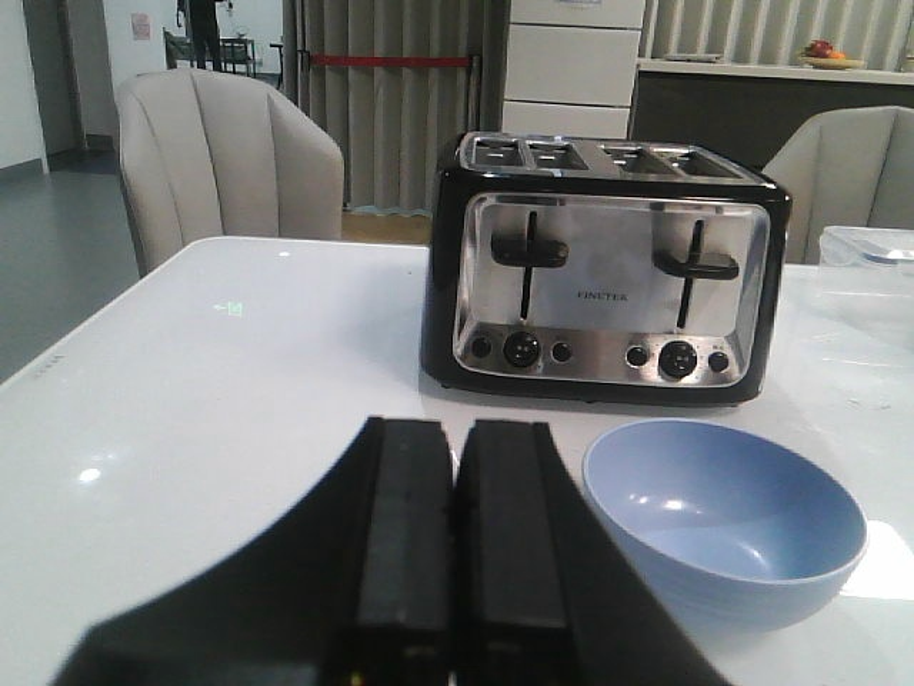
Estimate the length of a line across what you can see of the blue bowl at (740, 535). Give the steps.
Actual span ≈ 13.0 cm
Edges: (658, 421), (807, 616)
Apparent span = √((807 - 658)² + (616 - 421)²) = 245 px
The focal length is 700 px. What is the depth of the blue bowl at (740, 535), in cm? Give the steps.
Distance = focal length × actual span / apparent span = 700 × 13.0 / 245 = 37.1 cm
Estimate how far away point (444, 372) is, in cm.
52.7
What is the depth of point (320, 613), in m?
0.067
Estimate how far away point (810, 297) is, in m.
0.815
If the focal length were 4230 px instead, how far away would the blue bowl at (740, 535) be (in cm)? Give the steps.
Distance = focal length × actual span / apparent span = 4230 × 13.0 / 245 = 224.4 cm
